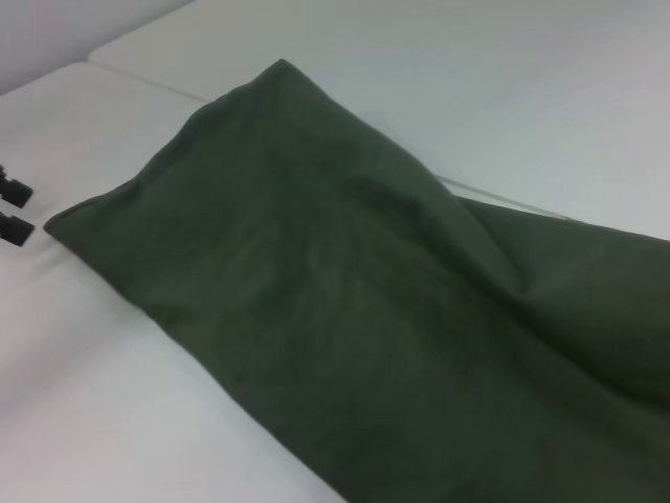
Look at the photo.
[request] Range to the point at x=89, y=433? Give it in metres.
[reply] About 0.374 m.
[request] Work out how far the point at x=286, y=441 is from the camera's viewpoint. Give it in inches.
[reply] The camera is 13.6 in from the point at x=286, y=441.
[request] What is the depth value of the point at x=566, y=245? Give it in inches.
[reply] I'd say 16.6 in.
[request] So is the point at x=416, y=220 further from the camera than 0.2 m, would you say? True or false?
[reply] True
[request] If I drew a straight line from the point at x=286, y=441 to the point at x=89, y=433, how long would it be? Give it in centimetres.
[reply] Best guess: 12.0 cm.
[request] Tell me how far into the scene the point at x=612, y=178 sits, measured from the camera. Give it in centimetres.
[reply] Maybe 46.3 cm.
